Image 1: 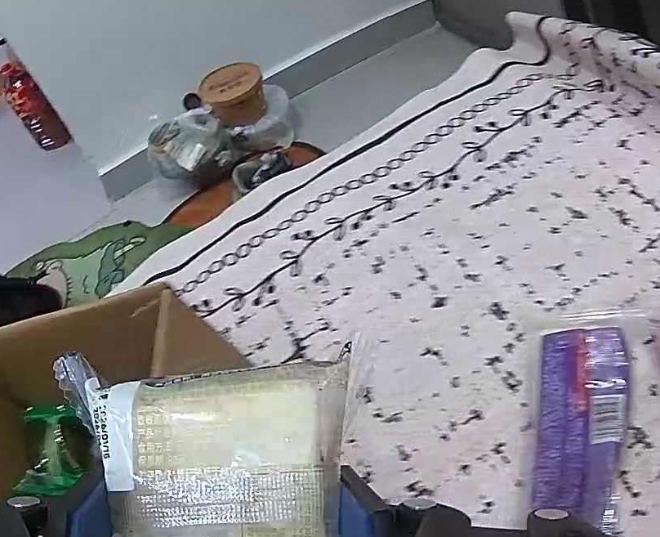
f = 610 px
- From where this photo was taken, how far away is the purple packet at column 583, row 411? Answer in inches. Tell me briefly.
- It's 9.6in away.
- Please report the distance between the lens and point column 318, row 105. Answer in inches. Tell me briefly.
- It's roughly 54.1in from the lens.
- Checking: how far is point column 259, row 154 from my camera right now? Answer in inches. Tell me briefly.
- The camera is 50.0in from point column 259, row 154.
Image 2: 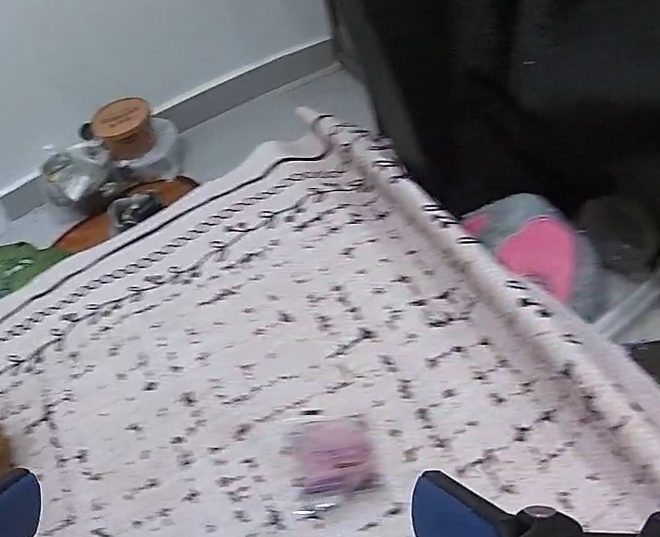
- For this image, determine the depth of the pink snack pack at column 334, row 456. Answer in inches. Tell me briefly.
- The pink snack pack at column 334, row 456 sits about 12.2in away.
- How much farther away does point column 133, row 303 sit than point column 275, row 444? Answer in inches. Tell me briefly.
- Just about 3.5in.
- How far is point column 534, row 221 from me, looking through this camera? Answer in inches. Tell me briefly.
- It's 14.1in away.
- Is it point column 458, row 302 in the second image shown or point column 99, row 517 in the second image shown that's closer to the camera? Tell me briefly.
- The closer one is point column 99, row 517 in the second image shown.
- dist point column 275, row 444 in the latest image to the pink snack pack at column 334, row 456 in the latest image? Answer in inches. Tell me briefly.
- It comes to 1.9in.
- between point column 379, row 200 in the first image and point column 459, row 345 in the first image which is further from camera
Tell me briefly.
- Point column 379, row 200 in the first image, it's more distant.
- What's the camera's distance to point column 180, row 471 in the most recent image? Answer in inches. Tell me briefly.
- Roughly 13.6in from the viewpoint.
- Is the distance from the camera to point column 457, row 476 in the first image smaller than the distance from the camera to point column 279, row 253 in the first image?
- Yes.
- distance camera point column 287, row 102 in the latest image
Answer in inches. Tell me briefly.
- Maybe 58.1in.
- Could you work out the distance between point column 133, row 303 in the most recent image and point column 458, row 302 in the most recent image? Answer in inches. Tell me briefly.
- Looks like 9.1in.
